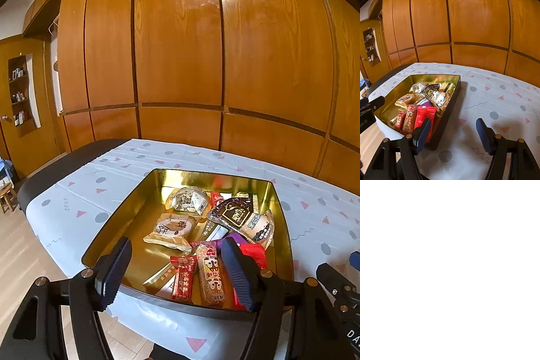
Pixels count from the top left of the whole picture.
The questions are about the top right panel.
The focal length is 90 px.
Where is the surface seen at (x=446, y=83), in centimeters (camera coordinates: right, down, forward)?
(-1.6, -2.7, 35.0)

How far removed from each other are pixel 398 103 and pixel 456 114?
0.209m

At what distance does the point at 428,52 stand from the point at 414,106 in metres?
0.565

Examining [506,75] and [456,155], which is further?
[506,75]

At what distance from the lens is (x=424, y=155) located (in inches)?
5.88

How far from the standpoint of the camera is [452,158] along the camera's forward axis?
0.469ft

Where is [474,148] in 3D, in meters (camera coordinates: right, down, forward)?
(0.057, 0.135, 0.157)

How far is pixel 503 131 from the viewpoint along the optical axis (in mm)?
179

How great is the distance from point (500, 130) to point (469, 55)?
18.47 inches

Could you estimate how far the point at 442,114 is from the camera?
7.13 inches

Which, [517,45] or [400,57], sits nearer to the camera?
[517,45]

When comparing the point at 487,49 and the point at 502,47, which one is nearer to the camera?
the point at 502,47

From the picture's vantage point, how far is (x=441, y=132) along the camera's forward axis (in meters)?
0.183

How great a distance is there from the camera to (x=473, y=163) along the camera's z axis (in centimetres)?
12.7

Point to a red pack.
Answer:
[425, 117]

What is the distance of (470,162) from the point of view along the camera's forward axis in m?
0.130

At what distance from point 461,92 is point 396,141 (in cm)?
28.3

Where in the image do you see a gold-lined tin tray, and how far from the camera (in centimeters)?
[401,86], 36.3 centimeters

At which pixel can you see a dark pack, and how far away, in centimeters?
(434, 94), 26.2 centimeters

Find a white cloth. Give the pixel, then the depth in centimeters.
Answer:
(502, 105), 25.3 centimeters

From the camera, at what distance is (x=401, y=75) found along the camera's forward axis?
55.8 centimetres
